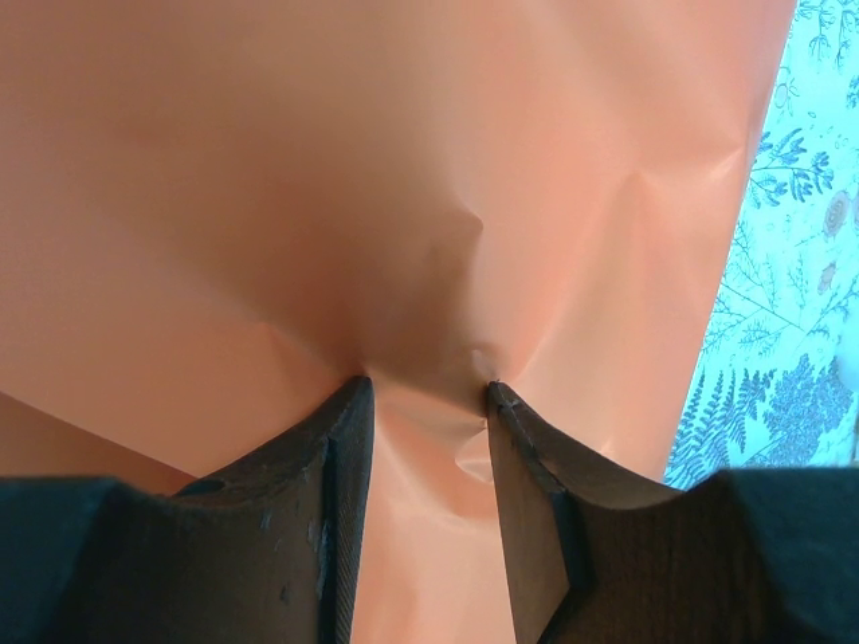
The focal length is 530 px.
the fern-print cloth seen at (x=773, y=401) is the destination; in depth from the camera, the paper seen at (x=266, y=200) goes farther
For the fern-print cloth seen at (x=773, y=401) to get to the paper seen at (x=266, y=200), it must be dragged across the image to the left.
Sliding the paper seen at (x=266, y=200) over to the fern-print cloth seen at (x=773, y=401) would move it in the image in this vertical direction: down.
